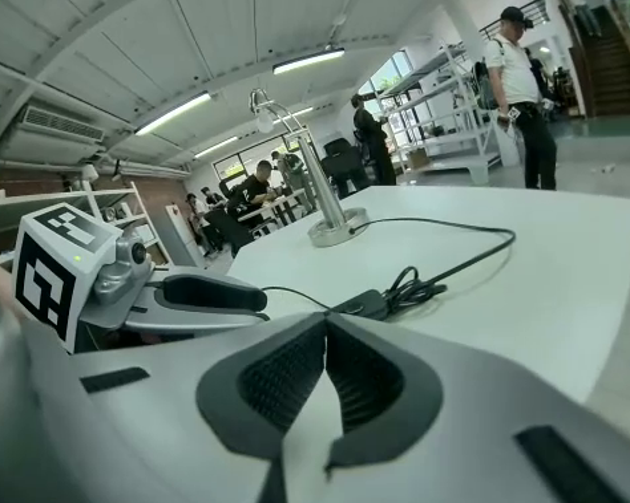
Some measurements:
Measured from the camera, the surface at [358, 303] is 18.1 centimetres away.
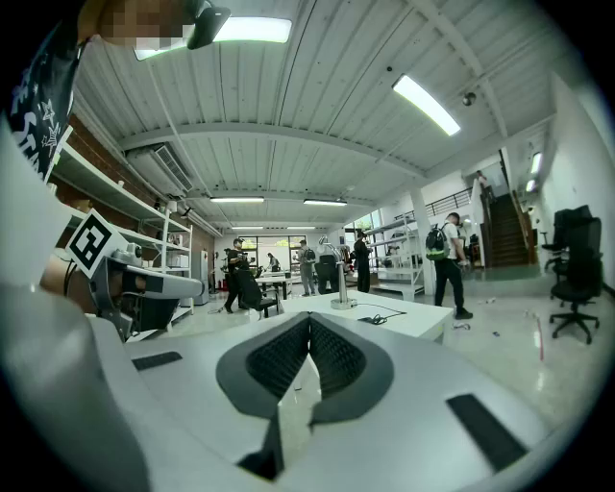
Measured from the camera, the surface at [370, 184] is 339.1 centimetres away.
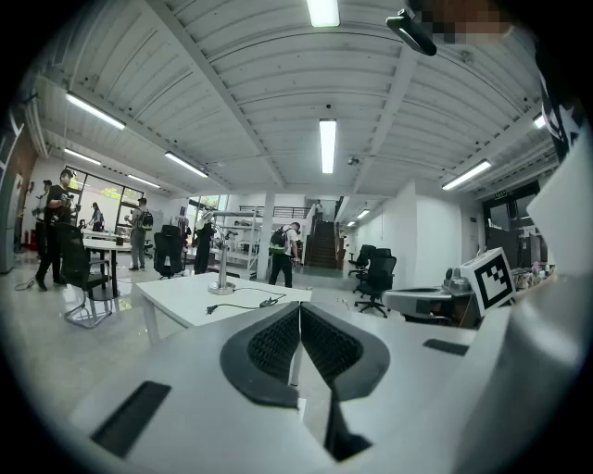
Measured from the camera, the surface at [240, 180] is 382.5 centimetres away.
